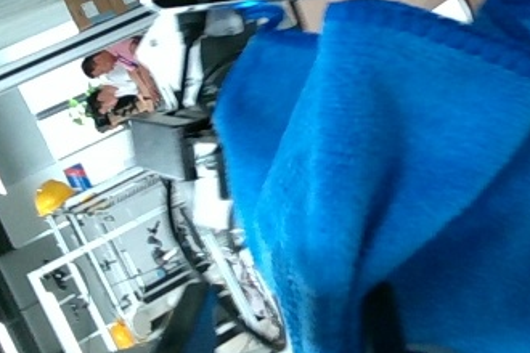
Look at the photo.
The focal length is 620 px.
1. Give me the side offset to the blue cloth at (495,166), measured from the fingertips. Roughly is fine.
5cm to the right
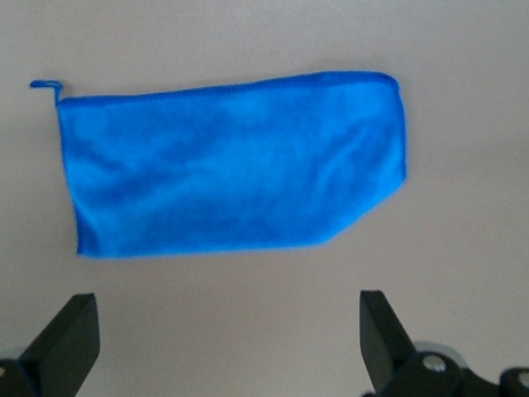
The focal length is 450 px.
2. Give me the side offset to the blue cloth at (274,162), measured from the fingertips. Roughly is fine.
3cm to the right
